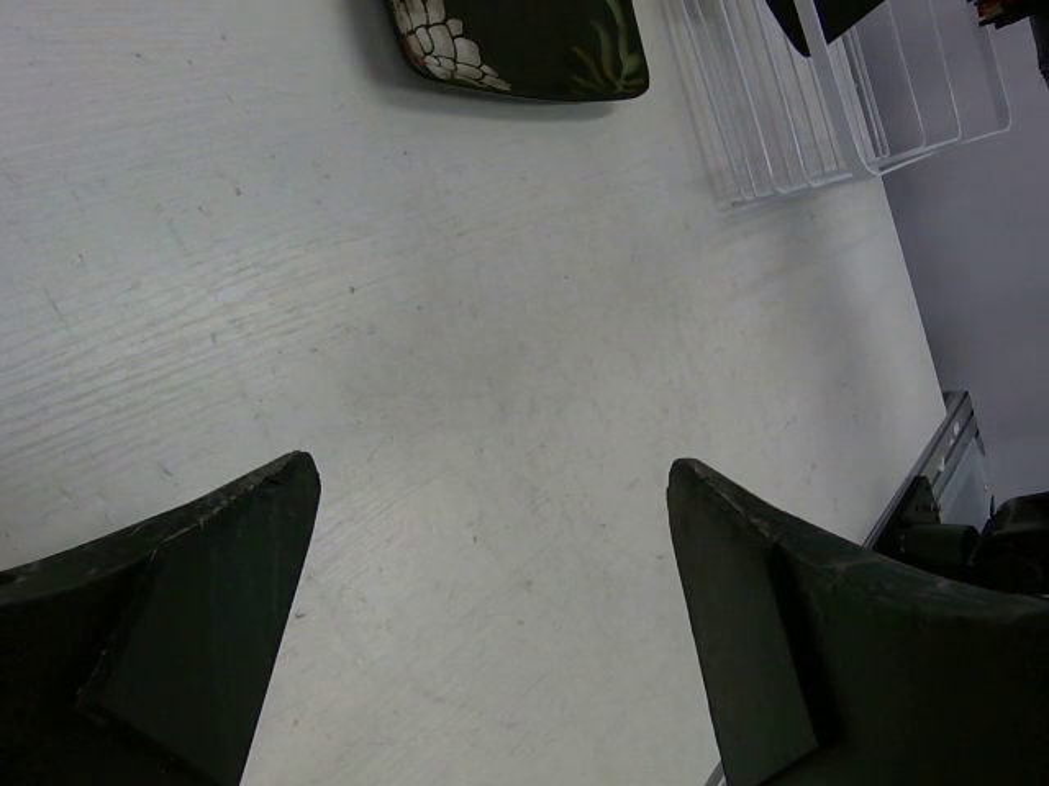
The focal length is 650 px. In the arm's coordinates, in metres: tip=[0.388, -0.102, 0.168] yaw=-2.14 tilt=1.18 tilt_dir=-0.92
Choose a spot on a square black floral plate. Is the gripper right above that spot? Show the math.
Square black floral plate: pixel (554, 49)
Where the gripper would land: (265, 486)
Error right in the picture ≈ 0.148 m
Error up in the picture ≈ 0.267 m
Picture right, in the arm's axes = (cos(yaw), sin(yaw)) = (cos(-2.14), sin(-2.14)) = (-0.539, -0.842)
Picture up, in the arm's axes = (-sin(yaw), cos(yaw)) = (0.842, -0.539)
Move = error right × picture right + error up × picture up = 0.148 × (-0.539, -0.842) + 0.267 × (0.842, -0.539) = (0.145, -0.269) m
Goal = tip + move = (0.388, -0.102) + (0.145, -0.269) = (0.533, -0.371) m
Distance to move = √(0.145² + (-0.269)²) = 0.306 m
Lined up (within 0.02 m)? 0.306 ≥ 0.02, so no
